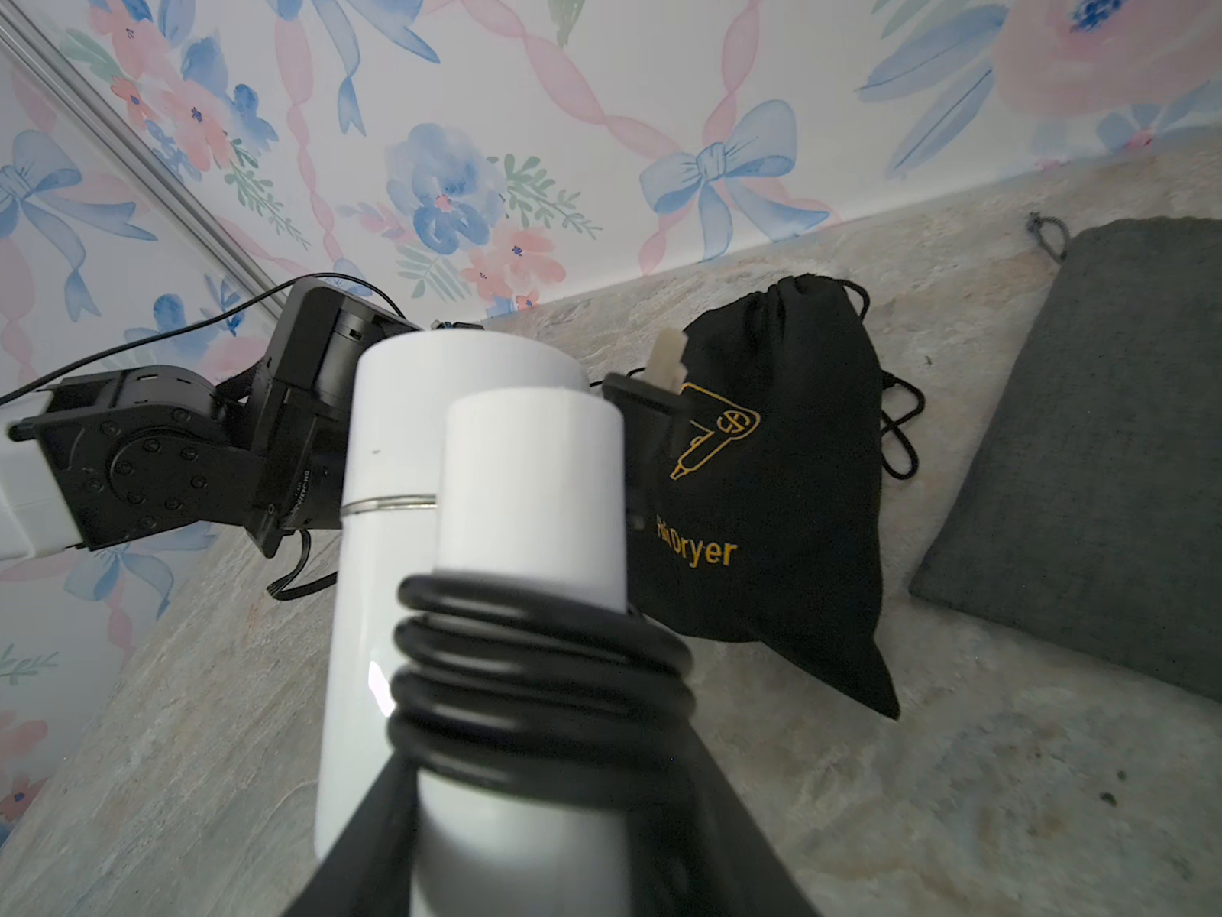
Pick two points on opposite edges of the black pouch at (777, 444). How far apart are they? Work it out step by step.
True span ~ 22.5 cm
Endpoints: (762, 642), (791, 277)
Span in the image = sqrt((791 - 762)**2 + (642 - 277)**2) = 366 px
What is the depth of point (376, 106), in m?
0.571
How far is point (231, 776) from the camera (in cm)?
46.1
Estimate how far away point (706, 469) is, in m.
0.318
